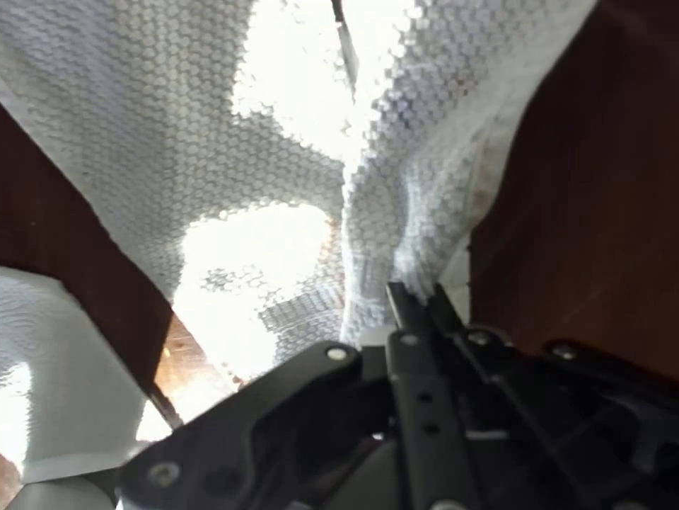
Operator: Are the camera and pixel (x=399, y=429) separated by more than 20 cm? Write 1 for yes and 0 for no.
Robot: 0
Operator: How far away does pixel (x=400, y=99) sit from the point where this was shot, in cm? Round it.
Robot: That's 15 cm.
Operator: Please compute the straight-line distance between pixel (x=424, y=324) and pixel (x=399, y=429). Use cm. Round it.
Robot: They're about 5 cm apart.
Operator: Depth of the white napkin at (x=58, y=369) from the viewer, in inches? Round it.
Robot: Its depth is about 12 in.
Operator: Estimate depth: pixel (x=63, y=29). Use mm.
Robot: About 204 mm.
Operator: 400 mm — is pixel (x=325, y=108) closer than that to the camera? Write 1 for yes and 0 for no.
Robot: 1
